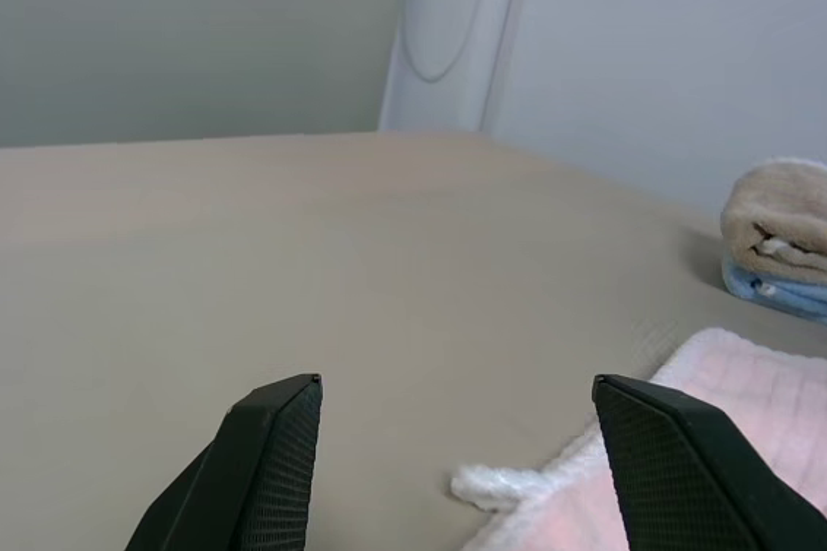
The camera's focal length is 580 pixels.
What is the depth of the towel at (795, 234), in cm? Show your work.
True size ≈ 8.7 cm
Opposite edges: (788, 280), (808, 162)
Size in pixels = √((808 − 788)² + (280 − 162)²) = 120 px
Distance from the camera = focal length × true size ÷ size in pixels = 580 × 8.7 ÷ 120 = 42.0 cm
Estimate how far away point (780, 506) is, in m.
0.063
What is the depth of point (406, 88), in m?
1.017
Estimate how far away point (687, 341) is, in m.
0.351
